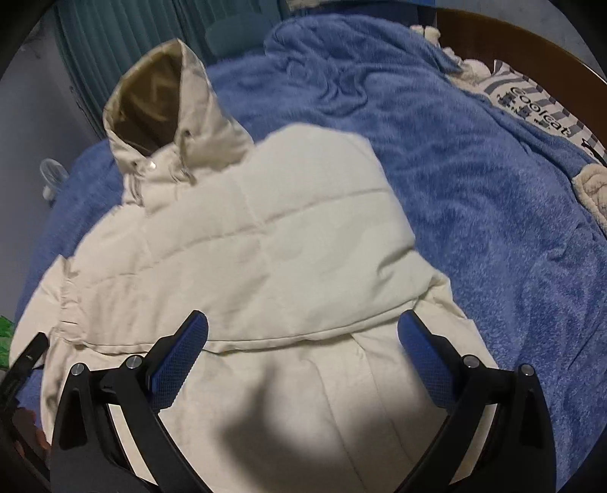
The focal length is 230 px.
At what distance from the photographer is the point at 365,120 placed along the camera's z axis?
0.36 metres

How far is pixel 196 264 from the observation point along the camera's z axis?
0.632 ft

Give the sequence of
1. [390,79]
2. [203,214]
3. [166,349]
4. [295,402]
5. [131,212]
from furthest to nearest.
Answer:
[390,79], [131,212], [203,214], [295,402], [166,349]

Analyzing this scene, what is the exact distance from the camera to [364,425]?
0.346 ft

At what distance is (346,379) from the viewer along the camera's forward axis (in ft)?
0.44

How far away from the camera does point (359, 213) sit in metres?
0.19

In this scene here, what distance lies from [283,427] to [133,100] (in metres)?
0.53

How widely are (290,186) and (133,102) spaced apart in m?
0.38

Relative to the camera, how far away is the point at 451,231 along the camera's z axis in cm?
19.7

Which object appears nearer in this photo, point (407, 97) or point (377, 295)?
point (377, 295)

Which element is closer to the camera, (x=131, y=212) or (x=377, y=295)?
(x=377, y=295)

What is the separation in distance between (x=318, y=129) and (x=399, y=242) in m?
0.21

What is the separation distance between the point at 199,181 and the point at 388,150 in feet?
0.90

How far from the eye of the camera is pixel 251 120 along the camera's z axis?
40.1cm

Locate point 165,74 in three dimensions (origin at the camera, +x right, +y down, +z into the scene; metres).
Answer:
(-0.247, -0.311, 0.269)

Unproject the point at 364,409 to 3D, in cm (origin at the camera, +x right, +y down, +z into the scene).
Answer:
(3.6, 9.6, 11.3)

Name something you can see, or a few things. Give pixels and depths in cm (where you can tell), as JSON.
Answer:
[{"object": "striped pillow", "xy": [542, 110]}, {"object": "blue blanket", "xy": [474, 189], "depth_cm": 20.8}, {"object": "jacket", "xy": [247, 247], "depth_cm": 19.4}]

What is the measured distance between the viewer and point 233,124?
0.32 meters
